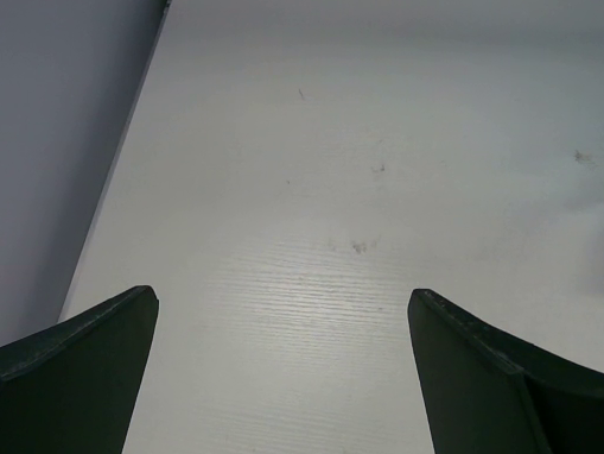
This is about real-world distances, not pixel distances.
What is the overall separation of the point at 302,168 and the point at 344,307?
0.504 ft

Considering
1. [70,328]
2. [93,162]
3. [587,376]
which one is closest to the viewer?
[587,376]

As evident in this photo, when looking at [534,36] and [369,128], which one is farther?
[534,36]

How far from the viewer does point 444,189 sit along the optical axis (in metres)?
0.452

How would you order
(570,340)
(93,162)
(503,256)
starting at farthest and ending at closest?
(93,162) → (503,256) → (570,340)

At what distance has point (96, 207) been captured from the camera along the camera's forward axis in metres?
0.500

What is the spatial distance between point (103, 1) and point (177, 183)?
23.6 centimetres

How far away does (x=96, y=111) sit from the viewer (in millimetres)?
527

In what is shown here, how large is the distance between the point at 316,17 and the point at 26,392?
57.8 centimetres

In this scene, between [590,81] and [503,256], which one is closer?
[503,256]

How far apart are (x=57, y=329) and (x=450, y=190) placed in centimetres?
40.5

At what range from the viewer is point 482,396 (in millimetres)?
90

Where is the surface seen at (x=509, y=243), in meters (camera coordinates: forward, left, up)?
(0.420, -0.188, -0.015)

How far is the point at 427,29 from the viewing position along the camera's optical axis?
0.549 metres

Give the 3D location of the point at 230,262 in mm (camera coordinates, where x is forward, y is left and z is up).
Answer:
(442, 68, -34)

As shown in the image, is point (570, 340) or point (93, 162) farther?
point (93, 162)

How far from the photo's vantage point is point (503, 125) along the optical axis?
47.7cm

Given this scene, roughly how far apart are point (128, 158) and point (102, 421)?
1.454 feet

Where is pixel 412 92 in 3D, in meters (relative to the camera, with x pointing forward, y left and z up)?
(0.509, -0.120, 0.146)

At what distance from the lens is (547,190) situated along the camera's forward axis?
1.440ft

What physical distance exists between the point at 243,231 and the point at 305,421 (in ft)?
0.607

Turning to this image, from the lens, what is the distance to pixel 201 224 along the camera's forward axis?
1.523 ft

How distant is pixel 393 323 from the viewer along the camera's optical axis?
398mm
